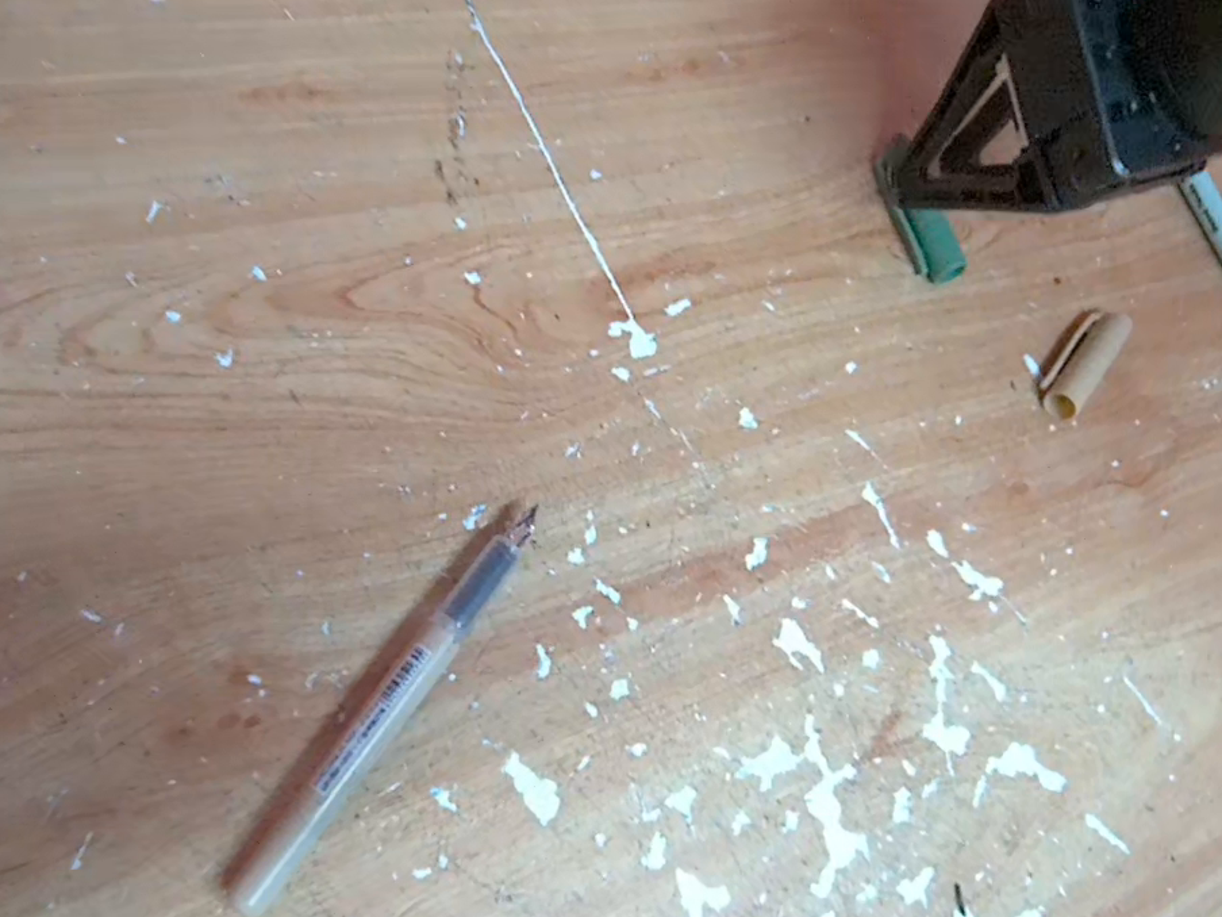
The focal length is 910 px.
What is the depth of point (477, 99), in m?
0.312
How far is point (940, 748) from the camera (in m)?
0.299
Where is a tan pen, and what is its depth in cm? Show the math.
Pixel: (287, 833)
Edges: (235, 904), (531, 508)
Size in pixels = √((531 - 235)² + (904 - 508)²) = 494 px
True size ≈ 12.5 cm
Distance from the camera = focal length · true size / size in pixels = 910 · 12.5 / 494 = 23.0 cm
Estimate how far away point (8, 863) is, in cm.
21.0
